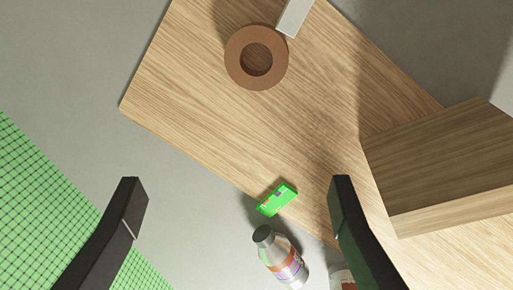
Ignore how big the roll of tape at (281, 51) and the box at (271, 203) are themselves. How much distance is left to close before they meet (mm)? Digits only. 130
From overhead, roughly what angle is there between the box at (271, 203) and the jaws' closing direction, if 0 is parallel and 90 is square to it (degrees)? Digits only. 52
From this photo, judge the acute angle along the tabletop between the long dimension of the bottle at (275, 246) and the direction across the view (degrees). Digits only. 58
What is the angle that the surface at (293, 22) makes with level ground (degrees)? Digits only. 0
